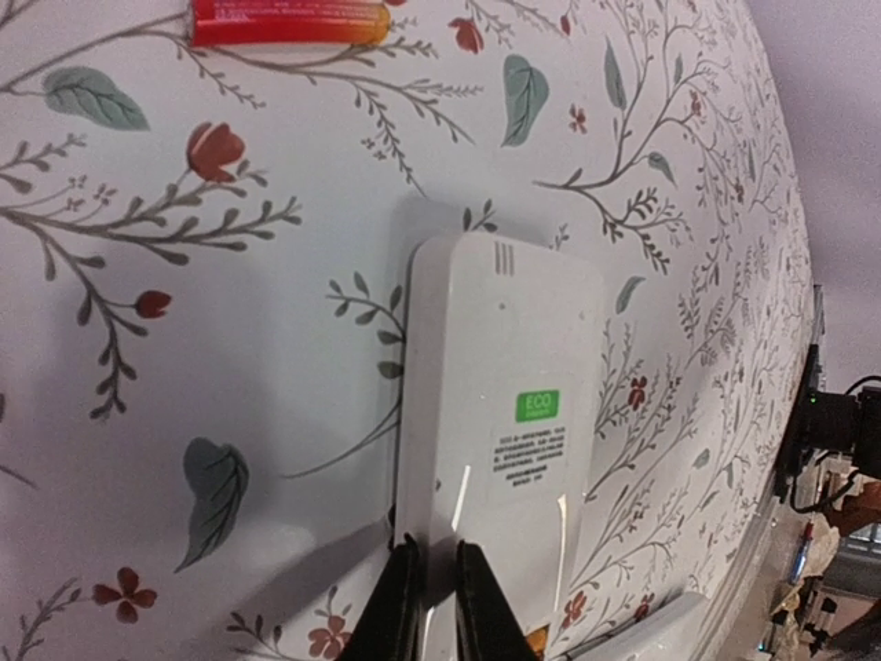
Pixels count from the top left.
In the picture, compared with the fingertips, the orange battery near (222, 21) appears higher.
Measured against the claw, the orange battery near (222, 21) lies left.
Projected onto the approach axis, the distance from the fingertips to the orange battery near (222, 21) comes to 2.2 cm.
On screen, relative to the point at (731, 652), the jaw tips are higher.
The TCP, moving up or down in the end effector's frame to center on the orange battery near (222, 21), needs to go 10.8 cm up.
